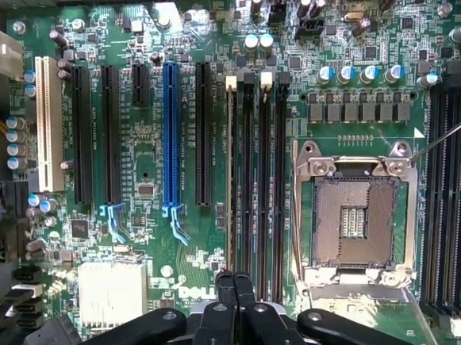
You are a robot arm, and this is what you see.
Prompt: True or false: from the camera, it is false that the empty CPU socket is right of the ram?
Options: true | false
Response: false

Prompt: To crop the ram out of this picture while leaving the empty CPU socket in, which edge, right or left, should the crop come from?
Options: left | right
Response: left

